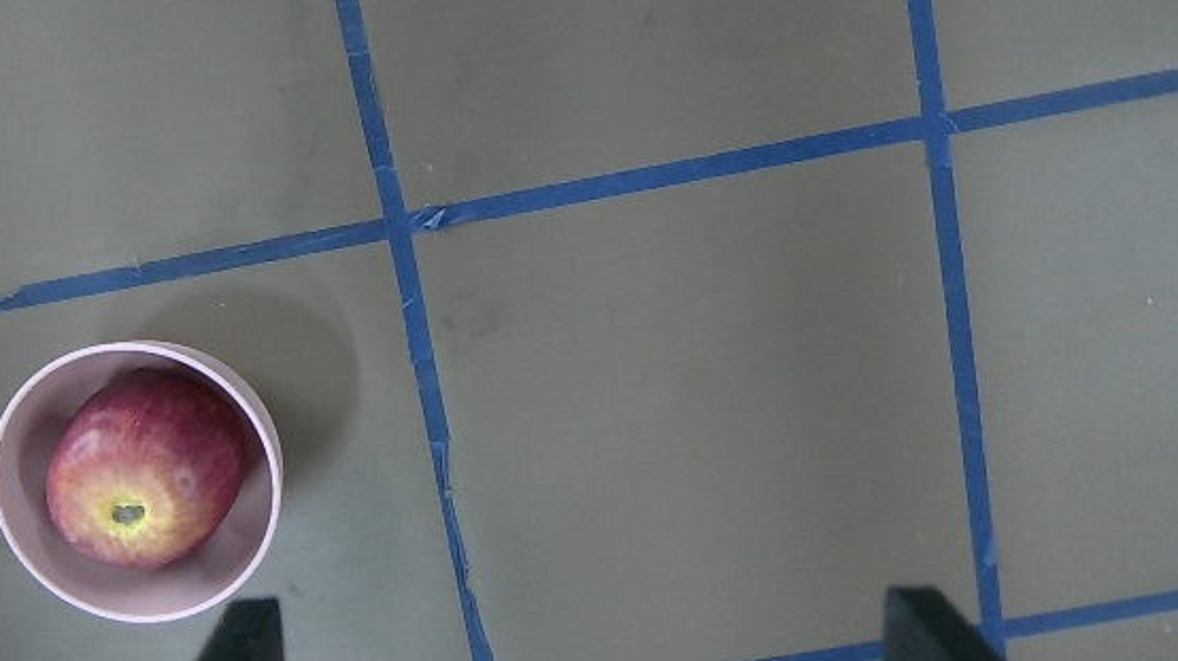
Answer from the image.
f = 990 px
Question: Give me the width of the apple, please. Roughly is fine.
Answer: The apple is roughly 70 millimetres across.

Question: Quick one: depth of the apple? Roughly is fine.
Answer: The depth of the apple is 381 millimetres.

